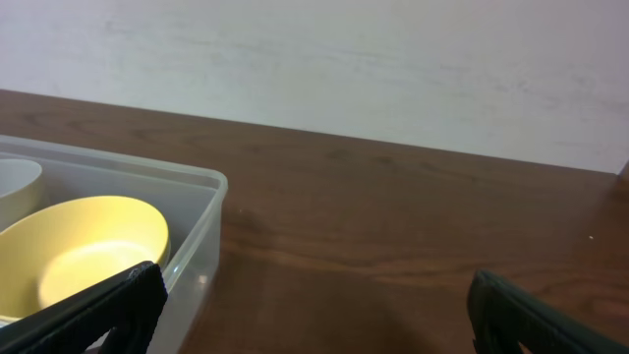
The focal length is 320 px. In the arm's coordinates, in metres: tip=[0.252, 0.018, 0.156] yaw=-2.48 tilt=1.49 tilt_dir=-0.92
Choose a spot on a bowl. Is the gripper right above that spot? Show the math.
Bowl: pixel (23, 190)
Spot straight below the gripper: below the picture
Gap right in the picture ≈ -0.215 m
Gap up in the picture ≈ 0.136 m
Picture right, in the arm's axes = (cos(yaw), sin(yaw)) = (cos(-2.48), sin(-2.48)) = (-0.789, -0.614)
Picture up, in the arm's axes = (-sin(yaw), cos(yaw)) = (0.614, -0.789)
Move = gap right × picture right + gap up × picture up = -0.215 × (-0.789, -0.614) + 0.136 × (0.614, -0.789) = (0.253, 0.025) m
Target = tip + move = (0.252, 0.018) + (0.253, 0.025) = (0.505, 0.043) m
Length of the move = √(0.253² + 0.025²) = 0.254 m
Lined up (within 0.02 m)? 0.254 ≥ 0.02, so no
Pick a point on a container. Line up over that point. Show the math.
Container: pixel (184, 190)
Spot straight below the gripper: below the picture
Gap right in the picture ≈ -0.107 m
Gap up in the picture ≈ 0.168 m
Picture right, in the arm's axes = (cos(yaw), sin(yaw)) = (cos(-2.48), sin(-2.48)) = (-0.789, -0.614)
Picture up, in the arm's axes = (-sin(yaw), cos(yaw)) = (0.614, -0.789)
Move = gap right × picture right + gap up × picture up = -0.107 × (-0.789, -0.614) + 0.168 × (0.614, -0.789) = (0.188, -0.067) m
Target = tip + move = (0.252, 0.018) + (0.188, -0.067) = (0.440, -0.049) m
Length of the move = √(0.188² + (-0.067)²) = 0.200 m
Lined up before moving (within 0.02 m)? 0.200 ≥ 0.02, so no
